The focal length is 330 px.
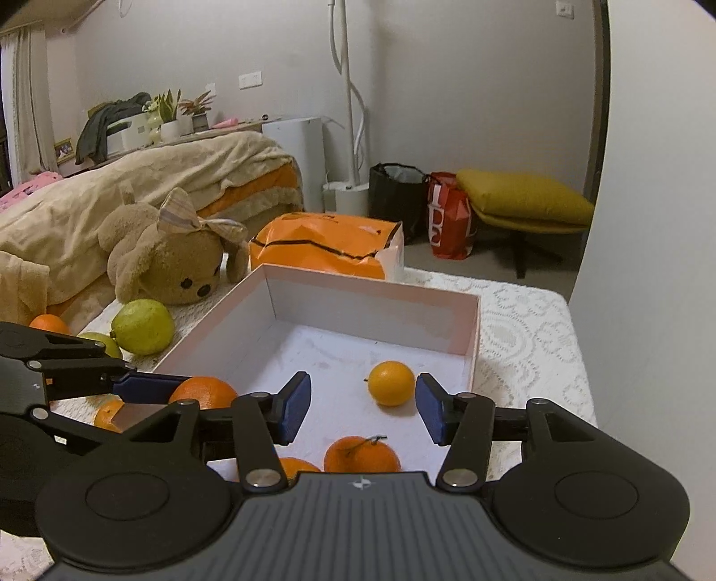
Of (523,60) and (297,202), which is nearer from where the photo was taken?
(297,202)

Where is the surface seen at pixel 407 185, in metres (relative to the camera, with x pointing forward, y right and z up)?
(1.464, 0.206, 0.524)

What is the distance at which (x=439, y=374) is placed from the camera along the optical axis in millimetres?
265

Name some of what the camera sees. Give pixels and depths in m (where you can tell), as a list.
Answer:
- white lace cloth (528, 339)
- stemmed orange mandarin (361, 455)
- small yellow-orange round fruit (390, 383): 0.228 m

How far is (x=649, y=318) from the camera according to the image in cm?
41.2

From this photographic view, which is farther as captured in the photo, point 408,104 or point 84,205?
point 408,104

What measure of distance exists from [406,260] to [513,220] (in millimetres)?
539

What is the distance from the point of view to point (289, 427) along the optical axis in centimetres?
9.5

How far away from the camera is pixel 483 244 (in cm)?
163.3

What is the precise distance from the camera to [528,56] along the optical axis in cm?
117.6

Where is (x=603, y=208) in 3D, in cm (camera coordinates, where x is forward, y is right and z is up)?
(61.3, 56.7, 21.6)

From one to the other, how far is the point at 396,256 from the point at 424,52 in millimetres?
1593

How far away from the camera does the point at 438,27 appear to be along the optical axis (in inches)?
48.15

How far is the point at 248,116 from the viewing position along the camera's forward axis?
5.766ft

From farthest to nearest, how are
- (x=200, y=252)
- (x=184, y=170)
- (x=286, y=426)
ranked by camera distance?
(x=184, y=170) > (x=200, y=252) > (x=286, y=426)

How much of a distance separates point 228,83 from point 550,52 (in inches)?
73.08

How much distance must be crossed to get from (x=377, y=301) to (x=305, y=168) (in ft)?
4.99

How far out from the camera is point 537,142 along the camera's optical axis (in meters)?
1.43
